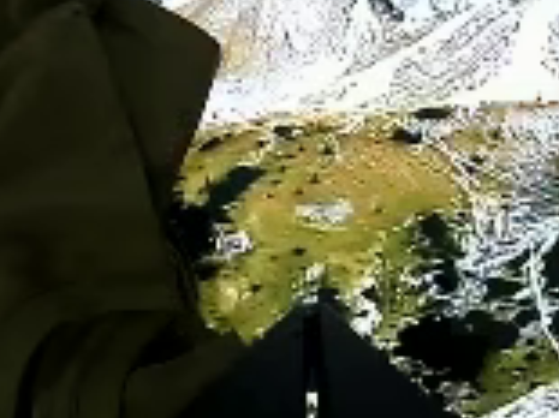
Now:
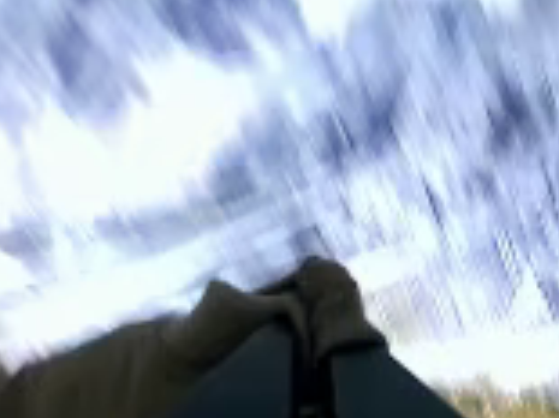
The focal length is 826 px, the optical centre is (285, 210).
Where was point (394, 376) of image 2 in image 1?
on the gripper
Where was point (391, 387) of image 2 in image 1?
on the gripper
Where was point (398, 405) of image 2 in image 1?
on the gripper
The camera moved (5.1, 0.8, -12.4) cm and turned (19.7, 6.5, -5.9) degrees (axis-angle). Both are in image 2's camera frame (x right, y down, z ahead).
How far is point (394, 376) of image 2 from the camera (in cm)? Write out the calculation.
In image 1: it moves with the camera, so can't triangulate
Depth ≈ 13.1 cm
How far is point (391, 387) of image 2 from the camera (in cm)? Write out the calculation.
In image 1: it moves with the camera, so can't triangulate
Depth ≈ 12.6 cm
